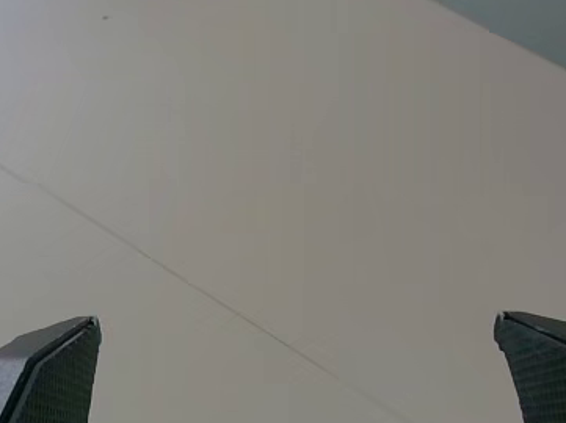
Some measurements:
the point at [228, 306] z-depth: 27 cm
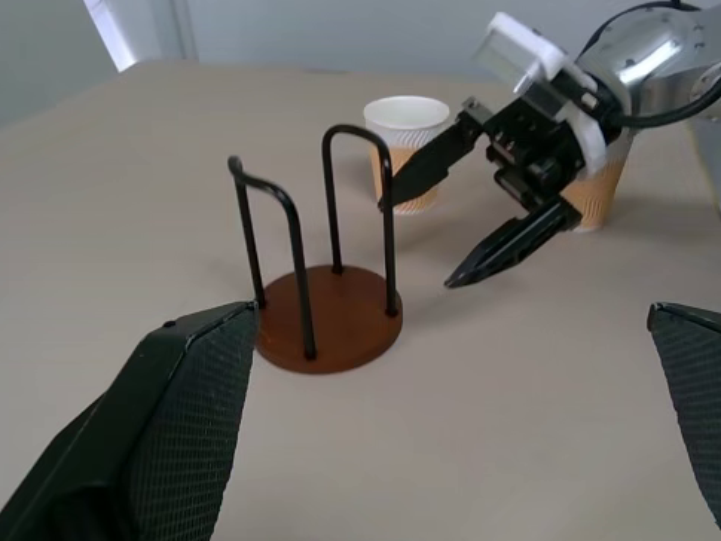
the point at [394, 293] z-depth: 38 cm
